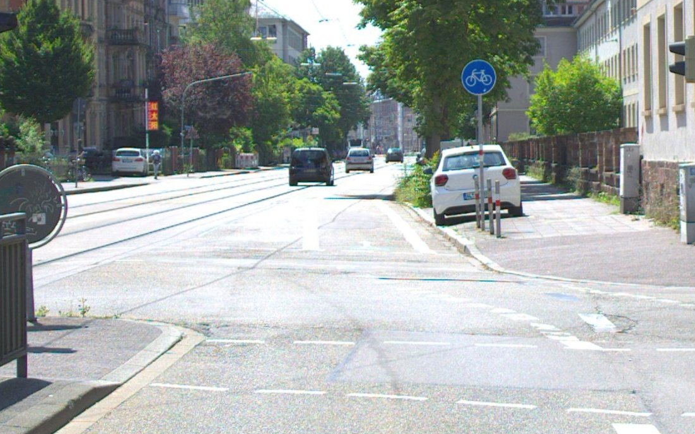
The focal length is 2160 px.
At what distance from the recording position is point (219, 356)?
16.0m

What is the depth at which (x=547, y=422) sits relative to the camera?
41.2ft

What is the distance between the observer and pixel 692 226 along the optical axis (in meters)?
33.4

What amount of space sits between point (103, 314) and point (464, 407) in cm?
601

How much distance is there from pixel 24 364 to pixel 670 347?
6.27 metres

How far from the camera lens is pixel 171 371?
14.9 meters

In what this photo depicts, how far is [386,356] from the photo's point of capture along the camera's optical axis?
1616 cm

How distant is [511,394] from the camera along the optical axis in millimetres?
13916

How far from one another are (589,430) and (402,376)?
288 centimetres

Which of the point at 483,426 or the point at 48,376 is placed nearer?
the point at 483,426

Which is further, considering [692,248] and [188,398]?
[692,248]

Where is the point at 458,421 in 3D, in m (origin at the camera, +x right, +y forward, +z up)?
(0.63, 12.37, -1.16)

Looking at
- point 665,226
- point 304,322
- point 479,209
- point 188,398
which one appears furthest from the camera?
point 479,209

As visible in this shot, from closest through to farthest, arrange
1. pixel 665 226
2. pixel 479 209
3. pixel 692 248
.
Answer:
pixel 692 248 → pixel 665 226 → pixel 479 209

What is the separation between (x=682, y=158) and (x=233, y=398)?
23.6m

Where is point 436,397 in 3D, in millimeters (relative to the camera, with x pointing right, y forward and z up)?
(557, 13637, -1131)

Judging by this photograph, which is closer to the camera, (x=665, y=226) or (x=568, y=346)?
(x=568, y=346)

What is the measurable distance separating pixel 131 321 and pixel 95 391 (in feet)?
17.2

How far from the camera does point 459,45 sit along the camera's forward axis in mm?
57647

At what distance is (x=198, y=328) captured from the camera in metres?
17.9

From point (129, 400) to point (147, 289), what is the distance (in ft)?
31.8

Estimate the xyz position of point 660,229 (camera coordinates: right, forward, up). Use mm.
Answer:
(5051, 34678, -193)

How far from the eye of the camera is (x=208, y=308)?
65.4 feet
